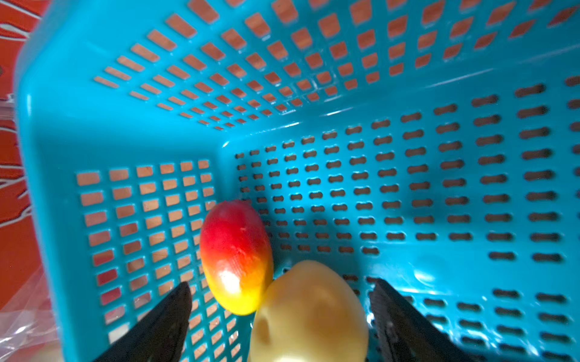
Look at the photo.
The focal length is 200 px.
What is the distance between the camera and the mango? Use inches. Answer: About 4.9 inches.
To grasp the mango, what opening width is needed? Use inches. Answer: 1.8 inches wide.
